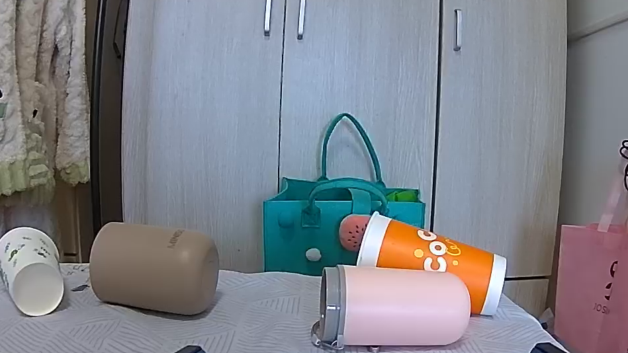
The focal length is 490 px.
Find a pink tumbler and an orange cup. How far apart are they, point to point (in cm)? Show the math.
Pink tumbler: pixel (368, 306), depth ≈ 35.9 cm
Orange cup: pixel (391, 243), depth ≈ 45.4 cm
Gap in the image plane ≈ 5.0 cm
Depth gap = 45.4 - 35.9 = 9.5 cm
Straight-line distance = √(gap in the image plane² + depth gap²) = √(5.0² + 9.5²) = 10.7 cm
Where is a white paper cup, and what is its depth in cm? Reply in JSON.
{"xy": [23, 255], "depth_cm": 36.7}
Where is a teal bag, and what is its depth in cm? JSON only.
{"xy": [302, 217], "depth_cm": 88.1}
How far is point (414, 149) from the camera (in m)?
1.101
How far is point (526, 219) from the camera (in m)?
1.198
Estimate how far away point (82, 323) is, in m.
0.368
